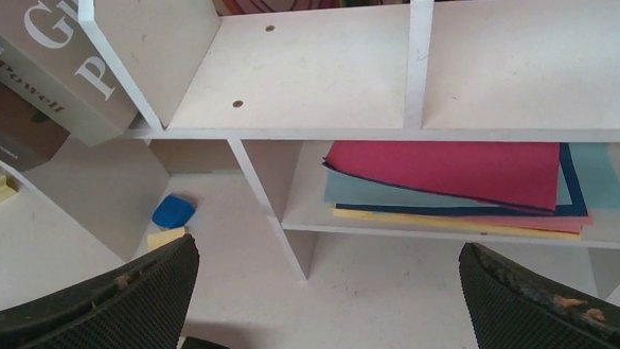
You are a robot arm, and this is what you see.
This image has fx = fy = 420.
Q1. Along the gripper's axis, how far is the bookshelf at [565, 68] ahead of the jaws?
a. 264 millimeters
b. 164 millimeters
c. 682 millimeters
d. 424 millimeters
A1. b. 164 millimeters

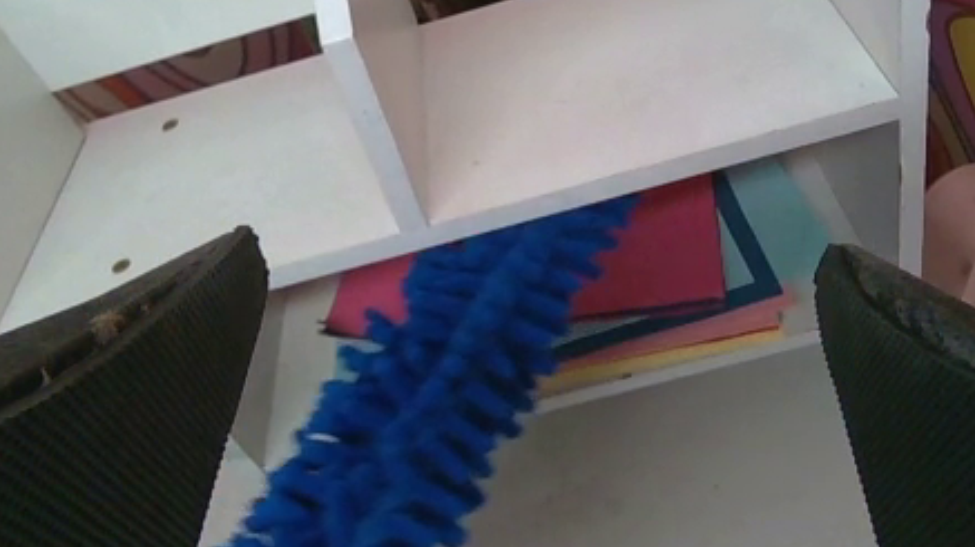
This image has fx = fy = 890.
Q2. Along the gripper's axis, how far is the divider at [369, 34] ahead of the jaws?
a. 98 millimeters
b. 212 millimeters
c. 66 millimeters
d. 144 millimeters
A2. d. 144 millimeters

